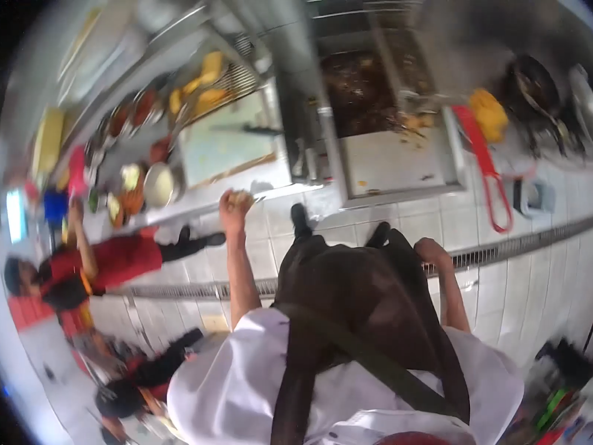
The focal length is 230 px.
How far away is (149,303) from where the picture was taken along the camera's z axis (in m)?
2.156

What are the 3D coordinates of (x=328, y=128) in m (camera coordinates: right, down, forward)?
(0.087, -0.274, 0.620)

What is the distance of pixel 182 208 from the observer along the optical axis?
82.2 cm

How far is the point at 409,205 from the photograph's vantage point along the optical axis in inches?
53.51

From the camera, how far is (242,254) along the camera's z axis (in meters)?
0.518

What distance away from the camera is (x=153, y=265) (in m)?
1.322

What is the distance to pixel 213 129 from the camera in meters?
0.707

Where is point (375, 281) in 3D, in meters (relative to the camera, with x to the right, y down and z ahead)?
(0.119, 0.090, 0.325)

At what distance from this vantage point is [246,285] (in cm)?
48.8

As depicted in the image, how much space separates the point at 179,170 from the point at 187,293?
165.8 centimetres

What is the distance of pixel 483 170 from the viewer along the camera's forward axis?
0.851 ft

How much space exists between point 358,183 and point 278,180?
252mm

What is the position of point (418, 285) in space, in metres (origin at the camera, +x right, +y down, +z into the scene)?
(0.209, 0.109, 0.343)

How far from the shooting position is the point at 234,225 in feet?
1.759

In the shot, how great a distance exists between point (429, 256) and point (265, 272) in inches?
53.32

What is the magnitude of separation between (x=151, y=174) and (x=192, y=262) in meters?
1.185
